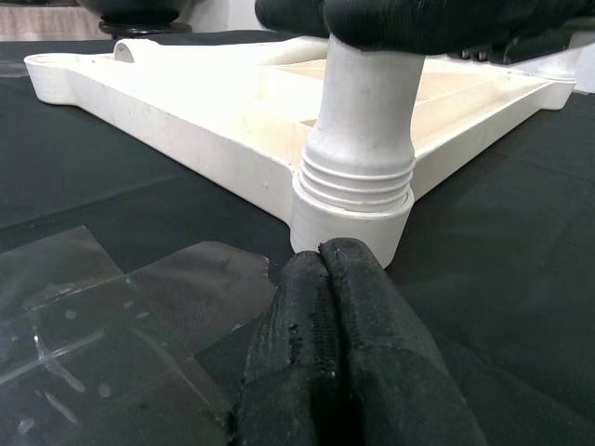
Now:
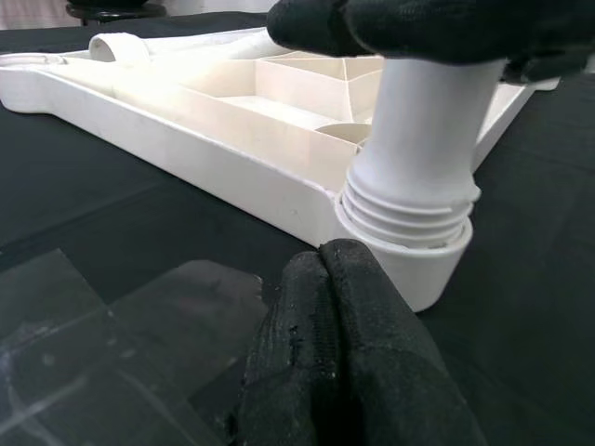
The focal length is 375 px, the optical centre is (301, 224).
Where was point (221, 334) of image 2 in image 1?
[228, 304]
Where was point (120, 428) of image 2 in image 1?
[132, 375]
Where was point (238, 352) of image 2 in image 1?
[243, 320]
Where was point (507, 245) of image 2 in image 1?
[506, 245]
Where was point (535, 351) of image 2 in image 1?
[526, 337]
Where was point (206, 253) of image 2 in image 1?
[218, 235]
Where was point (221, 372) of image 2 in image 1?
[227, 335]
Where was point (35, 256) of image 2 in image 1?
[62, 230]
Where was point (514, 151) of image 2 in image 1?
[519, 164]
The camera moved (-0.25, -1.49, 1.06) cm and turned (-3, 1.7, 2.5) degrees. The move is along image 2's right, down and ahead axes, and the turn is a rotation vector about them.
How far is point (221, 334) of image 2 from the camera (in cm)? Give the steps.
In image 1: (228, 304)
Lens distortion: small
Without the rotation = (228, 304) rotated by (3, -1.7, -2.5) degrees = (220, 287)
Shift in y = 287 - 334 = -47 px
Pixels from centre = 287 - 224 = 63 px
Depth = (focal length * move down - pixels from centre * move ahead) / shift = (375 * (-1.49) - 63 * 1.06) / (-47) = (-558.75 - 66.78) / (-47) = -625.53 / (-47) = 13.3 cm
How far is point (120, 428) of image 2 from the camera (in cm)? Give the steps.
In image 1: (132, 375)
Lens distortion: small
Without the rotation = (132, 375) rotated by (3, -1.7, -2.5) degrees = (128, 362)
Shift in y = 362 - 428 = -66 px
Pixels from centre = 362 - 224 = 138 px
Depth = (focal length * move down - pixels from centre * move ahead) / shift = (375 * (-1.49) - 138 * 1.06) / (-66) = (-558.75 - 146.28) / (-66) = -705.03 / (-66) = 10.7 cm
